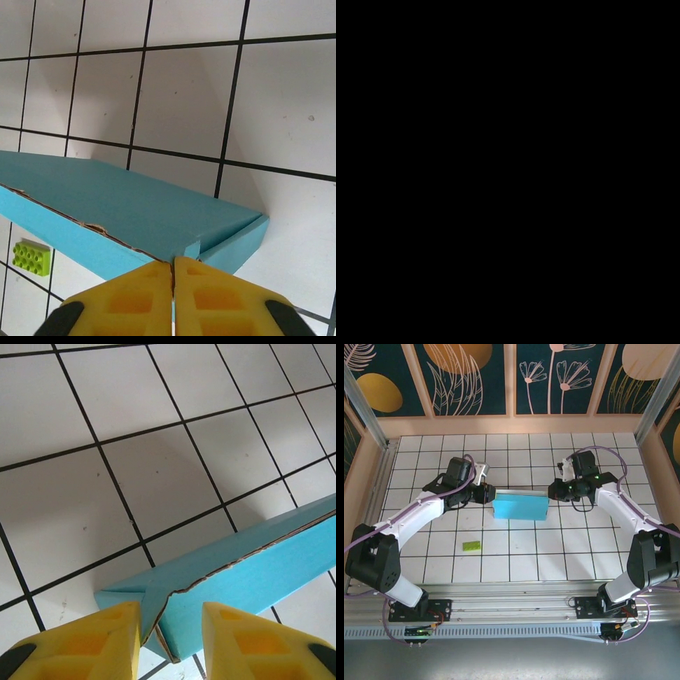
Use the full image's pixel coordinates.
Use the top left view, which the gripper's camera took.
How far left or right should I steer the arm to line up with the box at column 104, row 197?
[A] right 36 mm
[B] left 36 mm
[B]
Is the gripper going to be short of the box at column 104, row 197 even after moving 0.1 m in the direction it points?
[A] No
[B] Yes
[A]
